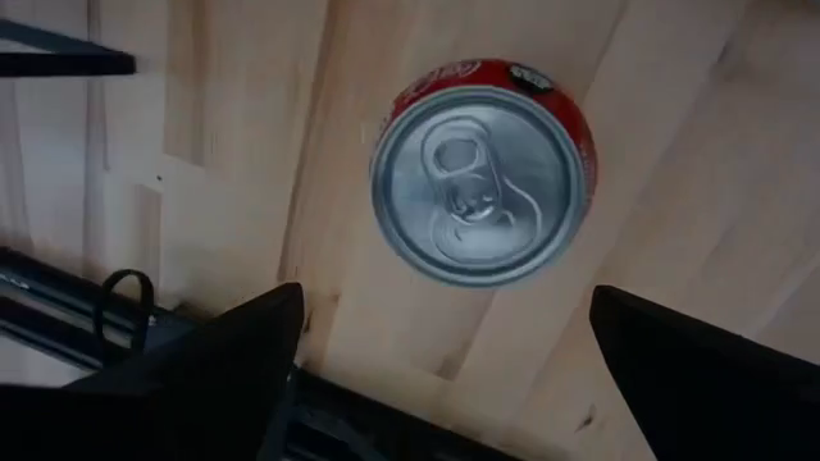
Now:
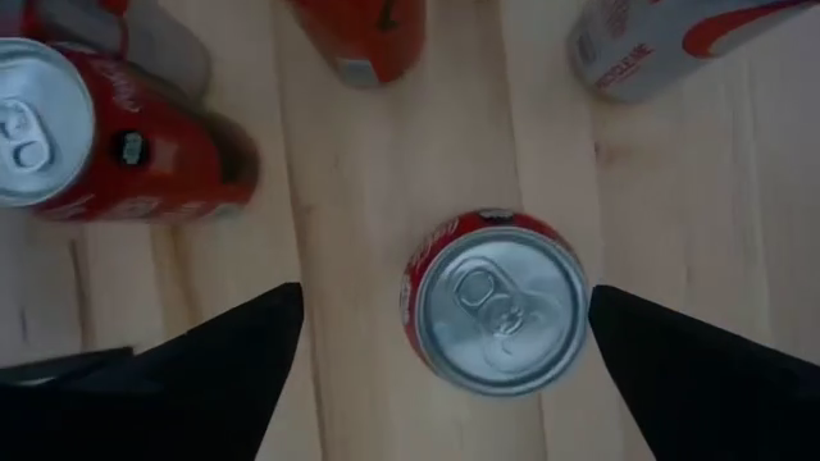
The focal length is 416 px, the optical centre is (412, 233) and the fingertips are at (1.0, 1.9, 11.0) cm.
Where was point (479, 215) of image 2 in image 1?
[508, 70]
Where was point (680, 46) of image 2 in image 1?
out of view
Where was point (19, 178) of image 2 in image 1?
out of view
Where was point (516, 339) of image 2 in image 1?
[474, 230]
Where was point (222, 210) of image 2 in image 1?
out of view
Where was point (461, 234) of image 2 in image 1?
[468, 84]
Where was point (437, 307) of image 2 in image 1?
[405, 156]
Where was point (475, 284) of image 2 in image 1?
[456, 152]
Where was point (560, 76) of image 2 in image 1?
out of view
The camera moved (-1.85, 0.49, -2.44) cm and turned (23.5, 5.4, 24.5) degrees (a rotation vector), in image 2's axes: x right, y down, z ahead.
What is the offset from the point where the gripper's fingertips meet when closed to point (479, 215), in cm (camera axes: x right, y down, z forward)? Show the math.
Same point in image 1: (508, 70)
Lens distortion: small
Corrected for the turn = (508, 70) rotated by (-23.5, -5.4, -24.5) degrees = (427, 230)
Shift in x = 427 - 479 = -52 px
Pixels from centre = 427 - 412 = 15 px
Depth = (focal length * move right - pixels from centre * move ahead) / shift = (416 * (-1.85) - 15 * (-2.44)) / (-52) = (-769.6 - (-36.6)) / (-52) = -733 / (-52) = 14.1 cm
Right of the camera = (x - centre x) * depth / focal length = (479 - 412) * 14.1 / 416 = 2.3 cm
Down from the camera = (y - centre y) * depth / focal length = (215 - 233) * 14.1 / 416 = -0.6 cm
From the fingertips = (right, down, depth) - fingertips = (2.3, -0.6, 14.1) - (1.0, 1.9, 11.0) = (1.3, -2.5, 3.1) cm
If I closed now, would that point be between the fingertips? no
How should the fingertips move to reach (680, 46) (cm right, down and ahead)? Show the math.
Same point in image 1: out of view, so can't triangulate
Depth by eye: about 16.7 cm
Right of the camera: about 10.9 cm
Down from the camera: about -7.6 cm
From the fingertips = (right, down, depth) - fingertips = (10.9, -7.6, 16.7) - (1.0, 1.9, 11.0) = (9.9, -9.5, 5.7) cm
If I closed now, would that point be between the fingertips? no
